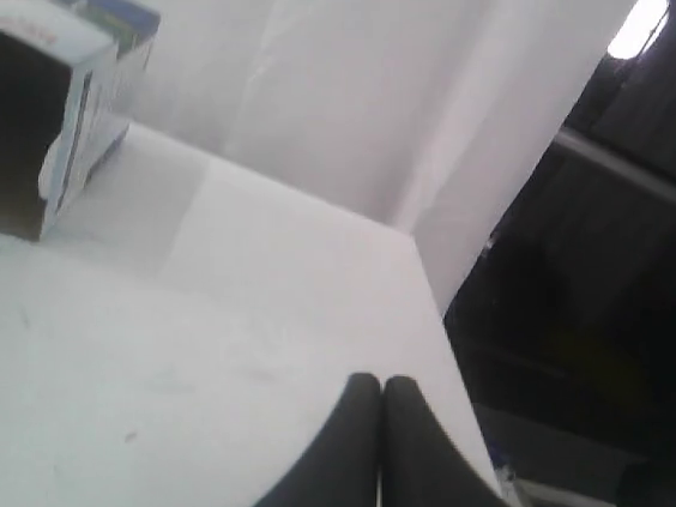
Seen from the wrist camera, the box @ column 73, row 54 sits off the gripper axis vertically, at 0.065 m up.
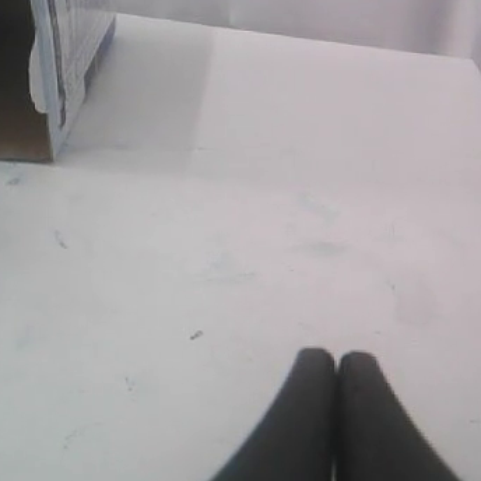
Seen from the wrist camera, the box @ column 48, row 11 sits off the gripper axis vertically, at 0.044 m up.
